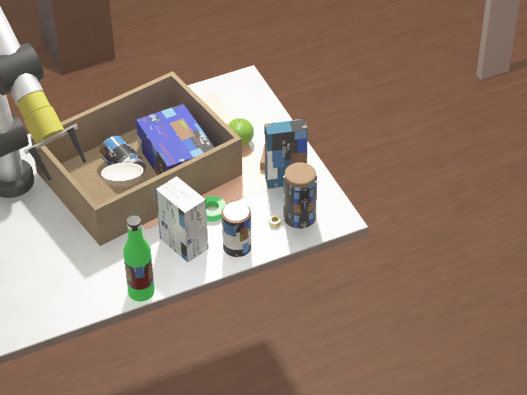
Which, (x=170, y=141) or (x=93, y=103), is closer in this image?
(x=170, y=141)

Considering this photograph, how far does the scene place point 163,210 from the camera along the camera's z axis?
3.224m

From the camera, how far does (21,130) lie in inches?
130.60

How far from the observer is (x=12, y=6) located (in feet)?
17.203

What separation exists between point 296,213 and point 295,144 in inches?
6.56

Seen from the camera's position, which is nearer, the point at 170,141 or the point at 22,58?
the point at 22,58

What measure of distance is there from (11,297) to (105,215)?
279mm

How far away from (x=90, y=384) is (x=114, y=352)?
12.9 cm

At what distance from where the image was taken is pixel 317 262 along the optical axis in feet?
14.296

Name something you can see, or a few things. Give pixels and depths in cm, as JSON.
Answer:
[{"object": "can", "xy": [236, 229], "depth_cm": 320.3}, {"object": "jar", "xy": [300, 195], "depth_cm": 324.9}]

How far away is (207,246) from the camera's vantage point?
3283 mm

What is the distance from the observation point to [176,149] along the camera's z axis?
3.387 metres

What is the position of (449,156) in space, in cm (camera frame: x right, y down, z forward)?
(60.7, -13.3, 467.7)

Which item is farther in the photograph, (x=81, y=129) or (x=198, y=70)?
(x=198, y=70)

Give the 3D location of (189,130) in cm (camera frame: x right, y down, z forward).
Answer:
(-17.7, -16.1, 343.3)

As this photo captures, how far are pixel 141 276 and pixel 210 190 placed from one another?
14.88 inches

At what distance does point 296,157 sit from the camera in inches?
132.62

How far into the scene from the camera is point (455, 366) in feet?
13.379
